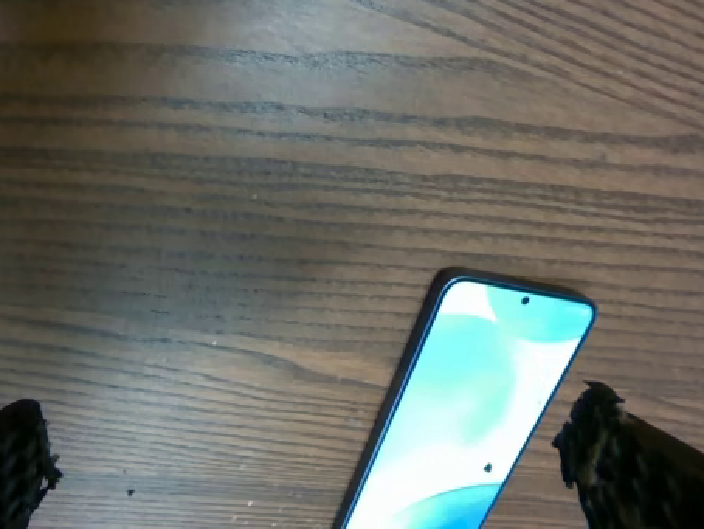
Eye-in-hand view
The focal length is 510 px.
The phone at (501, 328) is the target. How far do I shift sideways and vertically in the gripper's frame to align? Right: 0.085 meters; down: 0.046 meters.
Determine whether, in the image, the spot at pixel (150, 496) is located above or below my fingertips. Below.
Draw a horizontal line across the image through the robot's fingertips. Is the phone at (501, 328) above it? Yes.
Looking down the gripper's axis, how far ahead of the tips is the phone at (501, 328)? 0.099 meters.
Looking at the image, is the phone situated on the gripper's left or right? Right.
